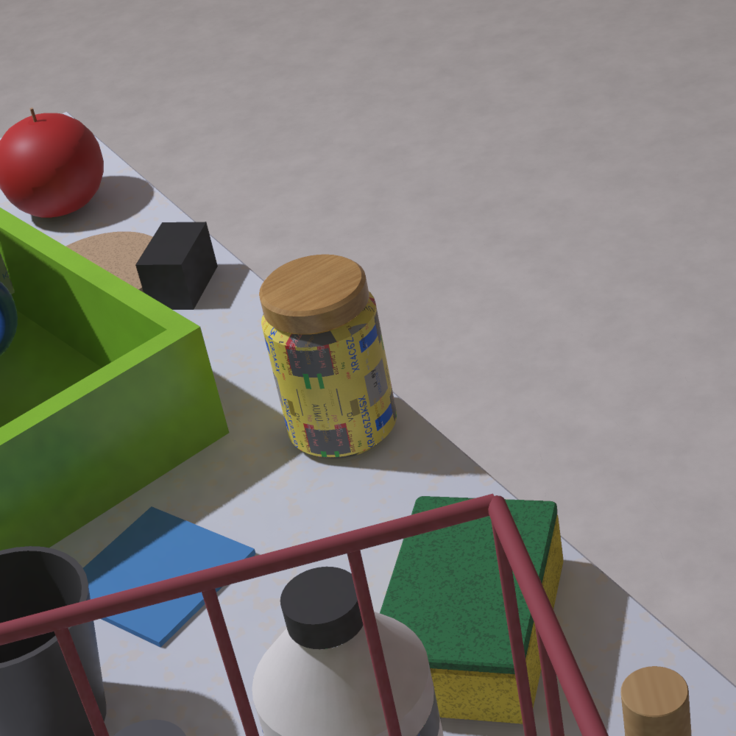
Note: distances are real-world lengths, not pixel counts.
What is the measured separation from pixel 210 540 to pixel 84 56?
2.547 meters

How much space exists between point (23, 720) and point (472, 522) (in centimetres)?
22.5

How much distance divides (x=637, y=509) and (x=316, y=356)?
112.4 centimetres

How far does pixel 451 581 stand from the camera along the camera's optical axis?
2.406 ft

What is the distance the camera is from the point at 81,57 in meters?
3.230

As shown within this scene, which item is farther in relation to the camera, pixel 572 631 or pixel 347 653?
pixel 572 631

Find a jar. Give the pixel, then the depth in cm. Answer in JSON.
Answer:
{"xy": [327, 355], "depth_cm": 83.3}

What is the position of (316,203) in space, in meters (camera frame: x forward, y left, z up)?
(2.597, 0.084, 0.267)

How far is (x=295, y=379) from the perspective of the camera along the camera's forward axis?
84.7 centimetres

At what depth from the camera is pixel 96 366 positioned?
3.241 ft

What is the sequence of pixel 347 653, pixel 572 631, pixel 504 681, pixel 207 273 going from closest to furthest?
pixel 347 653 → pixel 504 681 → pixel 572 631 → pixel 207 273

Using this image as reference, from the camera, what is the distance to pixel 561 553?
780 mm

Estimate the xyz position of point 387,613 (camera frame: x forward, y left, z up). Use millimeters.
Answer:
(723, -9, -111)

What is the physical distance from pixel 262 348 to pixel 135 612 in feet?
0.750

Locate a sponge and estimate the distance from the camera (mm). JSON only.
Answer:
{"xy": [470, 607], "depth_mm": 718}

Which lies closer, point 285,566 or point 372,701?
point 285,566

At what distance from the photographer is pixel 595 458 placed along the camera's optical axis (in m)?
1.975

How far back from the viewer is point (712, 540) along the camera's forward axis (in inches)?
71.94

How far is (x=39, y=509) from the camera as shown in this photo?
84.6 centimetres
